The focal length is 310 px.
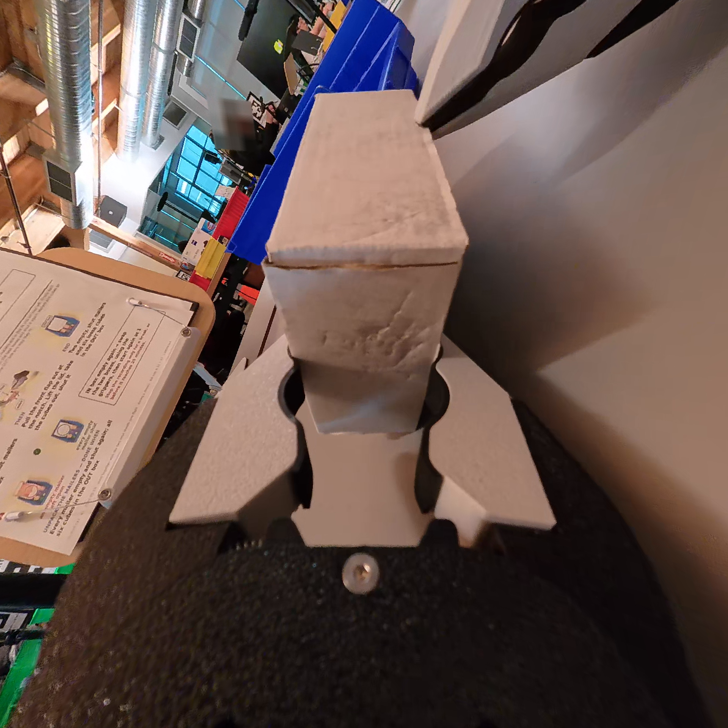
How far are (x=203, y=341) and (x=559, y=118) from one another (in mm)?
406

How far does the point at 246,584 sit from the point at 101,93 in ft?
23.57

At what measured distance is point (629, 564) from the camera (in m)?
0.06

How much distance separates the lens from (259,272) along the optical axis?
4.78 m

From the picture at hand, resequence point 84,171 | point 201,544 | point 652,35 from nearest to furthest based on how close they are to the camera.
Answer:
point 201,544 < point 652,35 < point 84,171

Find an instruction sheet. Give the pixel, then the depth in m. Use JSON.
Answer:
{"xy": [79, 394], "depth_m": 0.345}

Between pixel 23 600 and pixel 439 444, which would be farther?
pixel 23 600

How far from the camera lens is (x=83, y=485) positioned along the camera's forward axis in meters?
0.32

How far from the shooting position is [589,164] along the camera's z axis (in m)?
0.14

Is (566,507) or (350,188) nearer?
(566,507)

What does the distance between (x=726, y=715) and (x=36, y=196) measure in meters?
7.09

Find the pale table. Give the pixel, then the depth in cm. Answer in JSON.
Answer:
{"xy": [610, 275], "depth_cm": 11.5}

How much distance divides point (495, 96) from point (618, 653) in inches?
6.41

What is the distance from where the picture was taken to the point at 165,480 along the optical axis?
69mm

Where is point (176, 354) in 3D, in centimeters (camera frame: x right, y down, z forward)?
(-22.2, -1.1, 36.3)

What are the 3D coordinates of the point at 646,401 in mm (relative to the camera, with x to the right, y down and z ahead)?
(85, 11, 92)

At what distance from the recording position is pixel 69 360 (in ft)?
1.17

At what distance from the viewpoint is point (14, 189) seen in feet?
13.84

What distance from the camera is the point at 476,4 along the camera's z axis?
0.327ft

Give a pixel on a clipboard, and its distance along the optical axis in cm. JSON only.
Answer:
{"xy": [118, 354], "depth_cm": 36.8}
